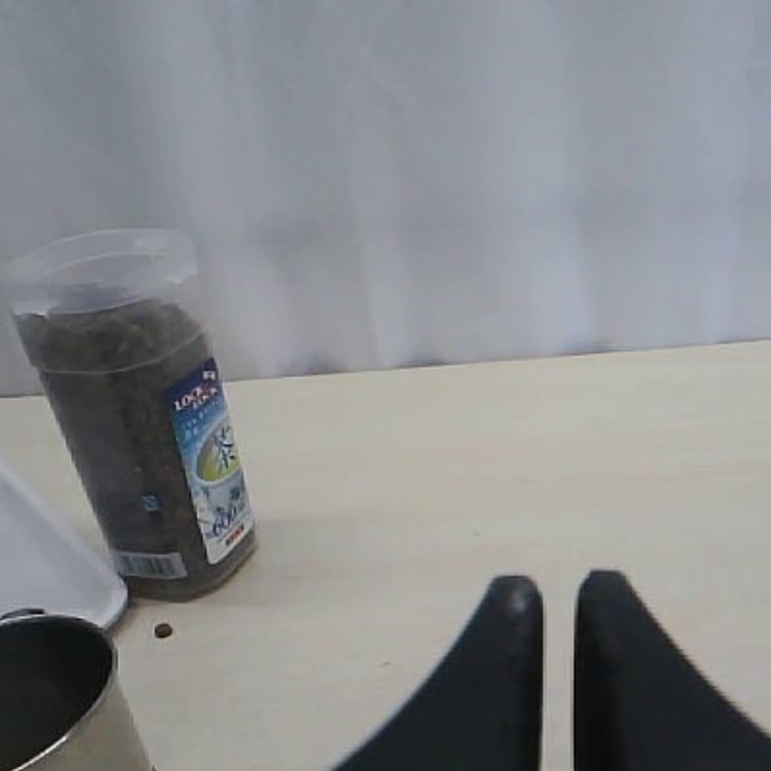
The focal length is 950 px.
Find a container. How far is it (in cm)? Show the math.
Pixel: (138, 416)
Edge pixels: (85, 234), (200, 595)
Apparent size = √((200 - 85)² + (595 - 234)²) = 379 px
Real size ≈ 18.3 cm
Depth = focal length × real size / apparent size = 950 × 18.3 / 379 = 45.9 cm
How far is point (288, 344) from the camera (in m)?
0.722
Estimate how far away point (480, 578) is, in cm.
47.6
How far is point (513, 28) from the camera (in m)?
0.600
